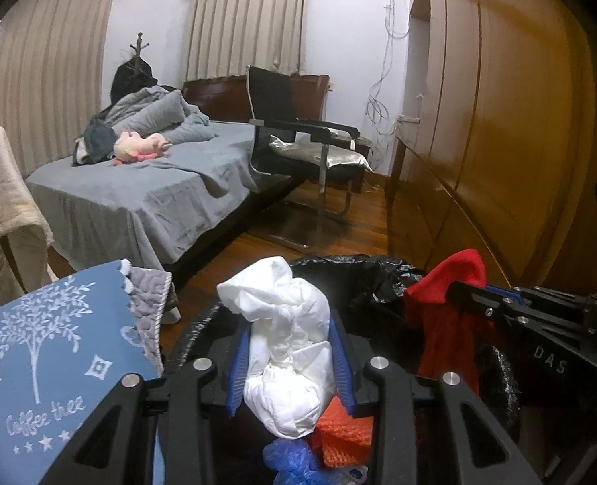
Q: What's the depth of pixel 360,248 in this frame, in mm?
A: 1360
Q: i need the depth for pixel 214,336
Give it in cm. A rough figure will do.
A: 22
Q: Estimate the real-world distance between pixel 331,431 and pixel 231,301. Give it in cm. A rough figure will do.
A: 20
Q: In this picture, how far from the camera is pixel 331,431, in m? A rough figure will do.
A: 0.19
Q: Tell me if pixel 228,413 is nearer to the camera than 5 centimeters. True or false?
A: False
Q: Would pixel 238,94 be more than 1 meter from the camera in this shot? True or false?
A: True
